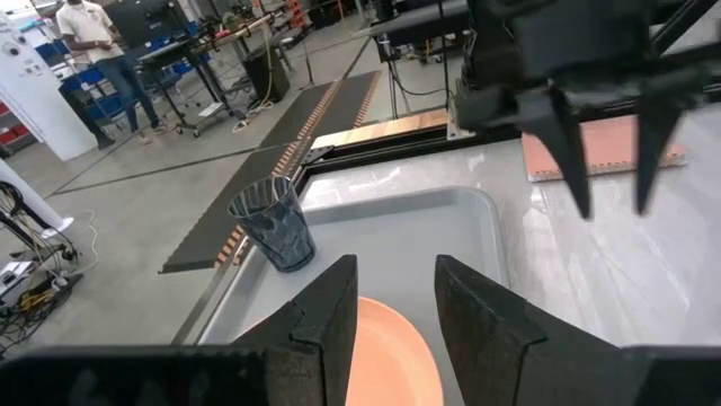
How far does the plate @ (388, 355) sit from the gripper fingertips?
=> 28.7 centimeters.
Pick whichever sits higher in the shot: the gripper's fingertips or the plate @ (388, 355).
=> The gripper's fingertips.
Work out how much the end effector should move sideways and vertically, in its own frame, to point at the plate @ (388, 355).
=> Right 1.3 centimeters and down 21.0 centimeters.
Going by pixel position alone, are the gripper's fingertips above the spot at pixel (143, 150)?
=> No.
